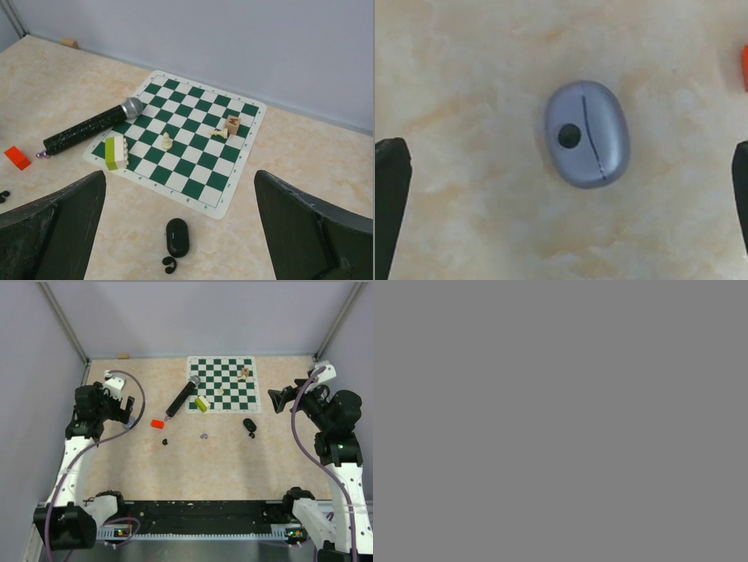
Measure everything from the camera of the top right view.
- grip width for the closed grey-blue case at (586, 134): 47 mm.
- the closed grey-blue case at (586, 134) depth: 322 mm.
